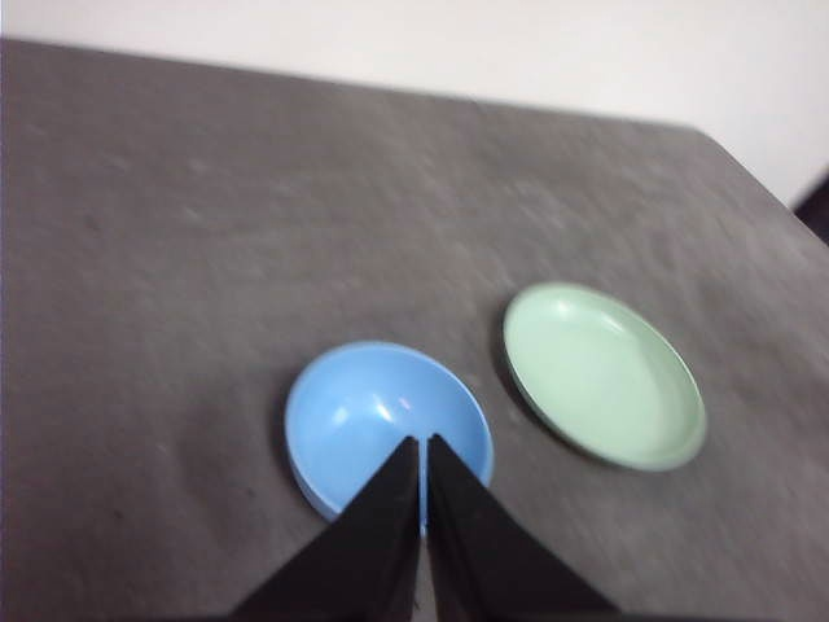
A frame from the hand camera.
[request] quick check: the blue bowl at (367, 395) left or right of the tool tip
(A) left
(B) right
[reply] A
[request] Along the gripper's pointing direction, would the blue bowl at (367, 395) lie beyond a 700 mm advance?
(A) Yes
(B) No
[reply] B
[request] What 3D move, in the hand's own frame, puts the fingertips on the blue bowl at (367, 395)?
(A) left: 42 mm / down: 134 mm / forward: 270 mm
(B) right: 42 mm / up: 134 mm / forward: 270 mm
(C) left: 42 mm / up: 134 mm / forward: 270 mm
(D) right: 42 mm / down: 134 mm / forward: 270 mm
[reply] A
